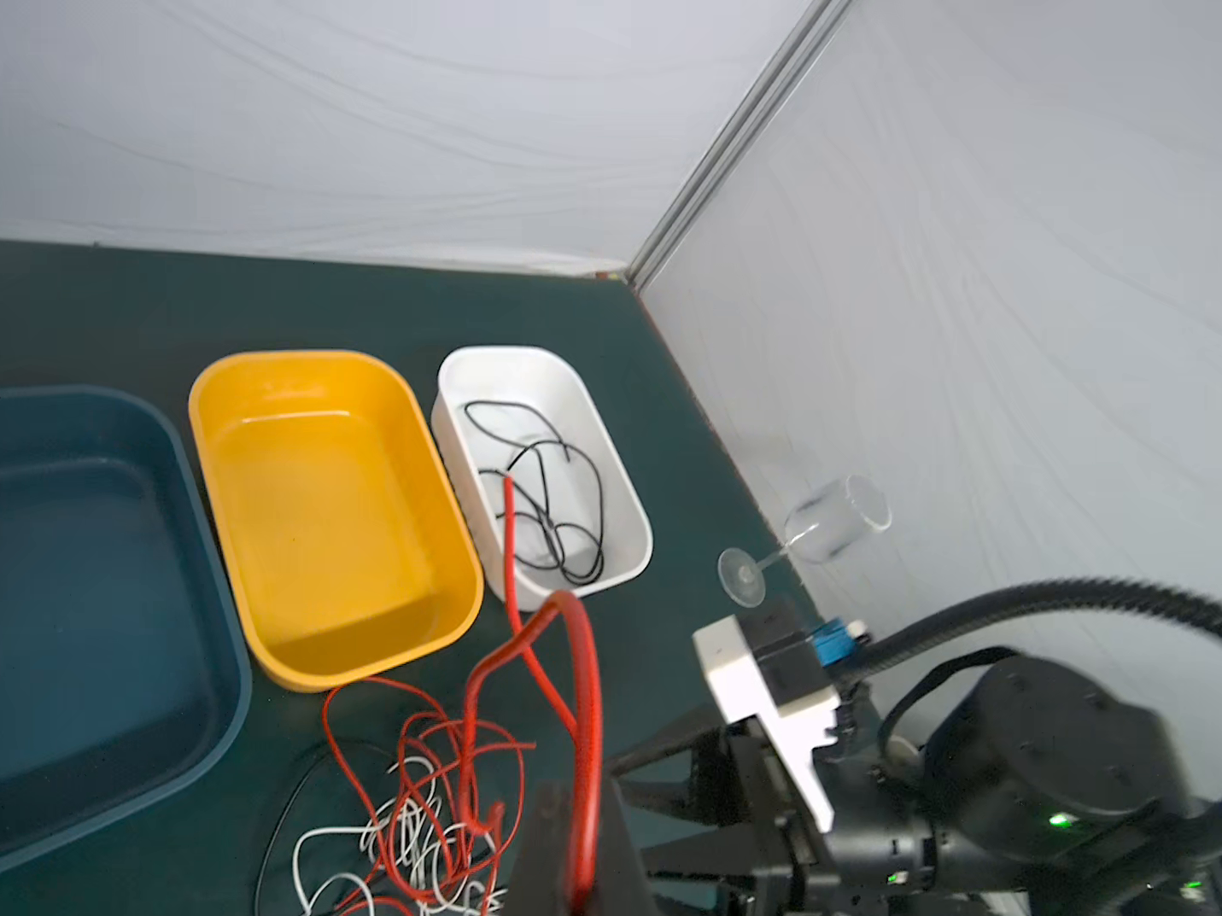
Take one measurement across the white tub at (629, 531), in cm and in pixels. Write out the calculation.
Real size ≈ 24.8 cm
Edges: (492, 346), (585, 596)
Apparent size = √((585 − 492)² + (596 − 346)²) = 267 px
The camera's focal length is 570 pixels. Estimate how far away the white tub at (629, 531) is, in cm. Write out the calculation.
Distance = focal length × real size ÷ apparent size = 570 × 24.8 ÷ 267 = 52.9 cm
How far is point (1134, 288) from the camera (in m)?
0.501
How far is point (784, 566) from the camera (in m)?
0.726
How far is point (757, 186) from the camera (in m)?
0.750
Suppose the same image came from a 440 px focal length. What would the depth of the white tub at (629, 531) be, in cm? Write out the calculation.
Distance = focal length × real size ÷ apparent size = 440 × 24.8 ÷ 267 = 40.9 cm
